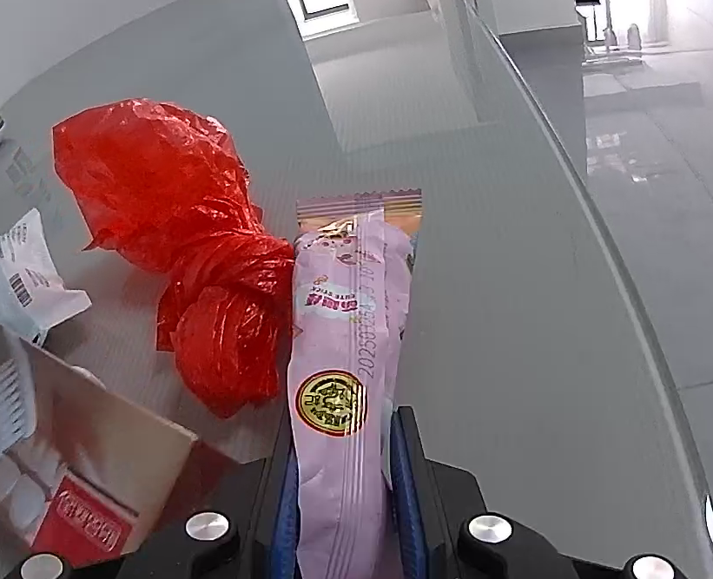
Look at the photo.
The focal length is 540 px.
Question: Which one is more in the foreground, point (47, 153) or point (264, 496)? Answer in a sentence.
Answer: That's point (264, 496).

Question: Which one is more in the foreground, point (470, 95) or point (621, 126)? Answer in a sentence.
Answer: That's point (470, 95).

Question: Which one is more in the foreground, point (463, 352) or point (597, 541)? Answer in a sentence.
Answer: That's point (597, 541).

Question: Guess how far point (316, 569) is from the lens. Use inches. Tell me briefly.
Answer: Close to 3.6 inches.

Question: What's the length of the vector from point (316, 569) to point (597, 541), in inches? Answer in a sentence.
Answer: I'd say 3.0 inches.

Question: Not the pixel distance, the real one: how far is point (470, 95) from point (264, 496), in inches? Tell me briefly.
Answer: Somewhere around 10.7 inches.

